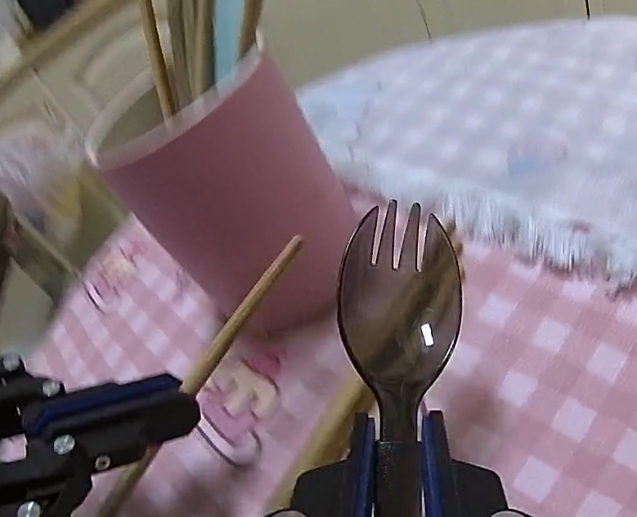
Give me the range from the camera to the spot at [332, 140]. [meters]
0.304 m

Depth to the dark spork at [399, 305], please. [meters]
0.124 m

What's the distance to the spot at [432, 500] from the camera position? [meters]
0.082 m

